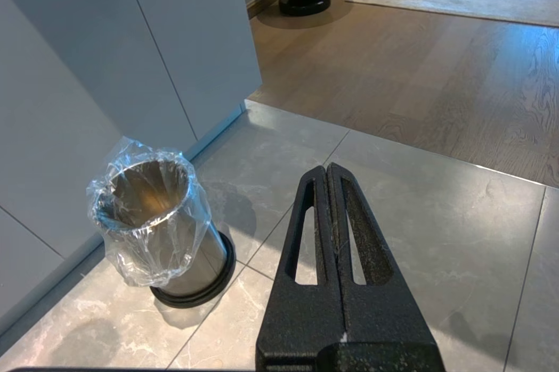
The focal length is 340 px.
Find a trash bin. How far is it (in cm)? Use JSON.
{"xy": [162, 231], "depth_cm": 63.5}
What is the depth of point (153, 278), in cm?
62.5
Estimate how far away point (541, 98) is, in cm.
118.3
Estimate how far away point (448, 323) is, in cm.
72.8
